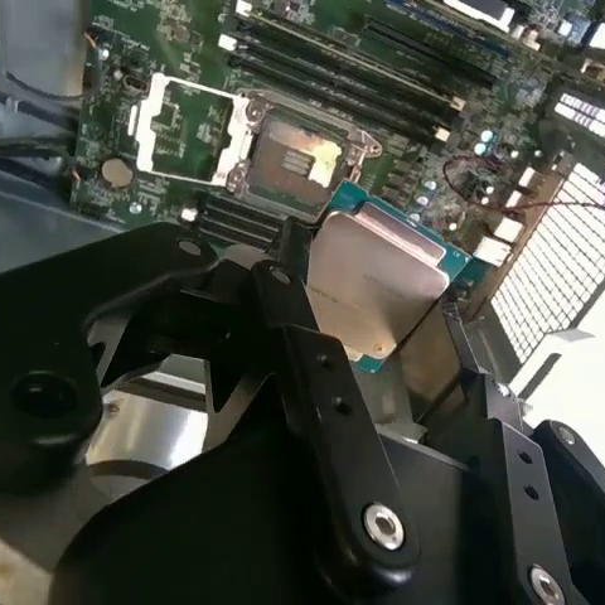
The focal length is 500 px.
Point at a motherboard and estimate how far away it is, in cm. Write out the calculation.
Location: (232, 112)
Edge pixels: (81, 126), (543, 126)
Size in the image = 543 − 81 = 462 px
Physical size ≈ 31.3 cm
Depth = focal length × physical size ÷ size in the image = 500 × 31.3 ÷ 462 = 33.9 cm
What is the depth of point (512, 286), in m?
0.34
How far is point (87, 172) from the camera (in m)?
0.35
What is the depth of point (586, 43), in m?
0.31
